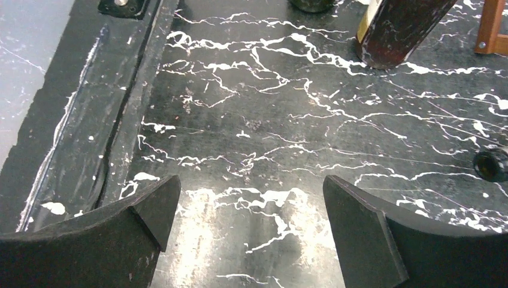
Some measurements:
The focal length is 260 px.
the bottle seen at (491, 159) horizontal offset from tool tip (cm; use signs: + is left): -19.9
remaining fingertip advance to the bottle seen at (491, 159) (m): 0.045
